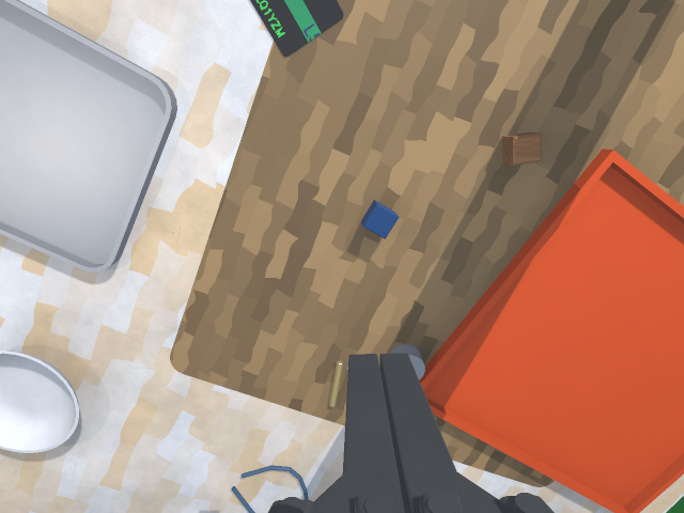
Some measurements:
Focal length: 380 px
(1) Find the distance between the point at (x=64, y=144) and the camera.
Solution: 30.3 cm
(2) Find the distance between the bowl @ (x=34, y=404) and the camera.
Solution: 37.5 cm
(3) Find the distance between the tray @ (x=581, y=344) and the camera.
Solution: 37.6 cm
(4) Find the distance between the cube @ (x=379, y=219) and the camera.
Solution: 31.1 cm
